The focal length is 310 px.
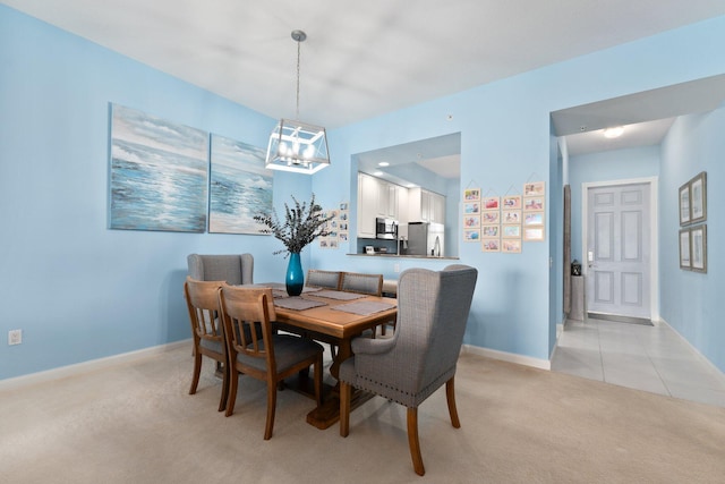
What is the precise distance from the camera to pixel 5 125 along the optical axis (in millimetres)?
2312

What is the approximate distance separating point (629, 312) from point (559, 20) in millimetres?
4952

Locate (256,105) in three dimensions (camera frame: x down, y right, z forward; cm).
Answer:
(-170, -132, 390)

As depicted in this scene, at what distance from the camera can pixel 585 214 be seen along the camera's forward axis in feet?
17.5

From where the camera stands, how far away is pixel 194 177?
3404mm

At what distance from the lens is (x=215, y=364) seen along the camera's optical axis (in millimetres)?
2803

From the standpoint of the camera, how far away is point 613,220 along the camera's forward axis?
5246mm

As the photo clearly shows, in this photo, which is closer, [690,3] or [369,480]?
[369,480]

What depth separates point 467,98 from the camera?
3.44 metres

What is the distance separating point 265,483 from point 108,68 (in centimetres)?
352

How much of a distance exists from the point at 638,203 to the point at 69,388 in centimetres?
743

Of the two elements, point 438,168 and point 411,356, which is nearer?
point 411,356

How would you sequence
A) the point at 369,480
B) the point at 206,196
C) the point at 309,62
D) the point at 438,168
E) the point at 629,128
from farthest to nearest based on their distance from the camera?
the point at 438,168
the point at 629,128
the point at 206,196
the point at 309,62
the point at 369,480

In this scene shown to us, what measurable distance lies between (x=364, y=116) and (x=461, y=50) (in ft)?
5.38

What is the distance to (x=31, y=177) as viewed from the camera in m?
2.42

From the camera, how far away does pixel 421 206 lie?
661 centimetres

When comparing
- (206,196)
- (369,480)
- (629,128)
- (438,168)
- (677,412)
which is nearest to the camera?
(369,480)

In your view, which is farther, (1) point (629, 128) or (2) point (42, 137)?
(1) point (629, 128)

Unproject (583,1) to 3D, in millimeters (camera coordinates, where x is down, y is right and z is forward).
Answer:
(-1674, 1544, 2178)

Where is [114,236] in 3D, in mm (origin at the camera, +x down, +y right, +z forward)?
(-52, -2269, 2863)

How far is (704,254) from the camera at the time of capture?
9.87 ft

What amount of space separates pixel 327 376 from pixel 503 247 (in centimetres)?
212

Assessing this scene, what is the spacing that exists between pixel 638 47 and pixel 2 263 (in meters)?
5.23
